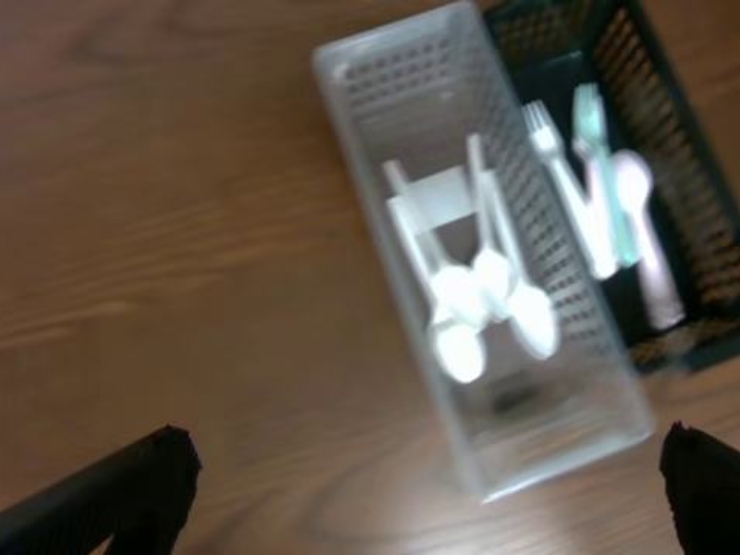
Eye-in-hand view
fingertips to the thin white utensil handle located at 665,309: 37.9 centimeters
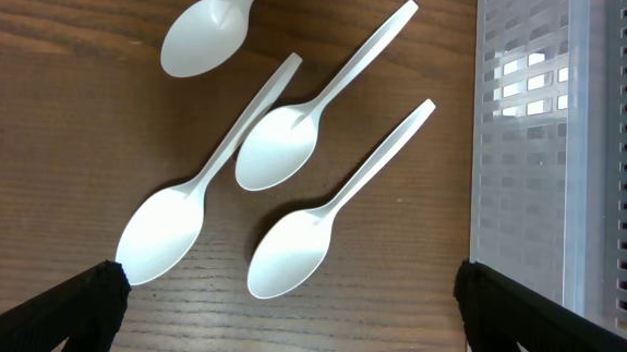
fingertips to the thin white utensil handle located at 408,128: 16.9 centimeters
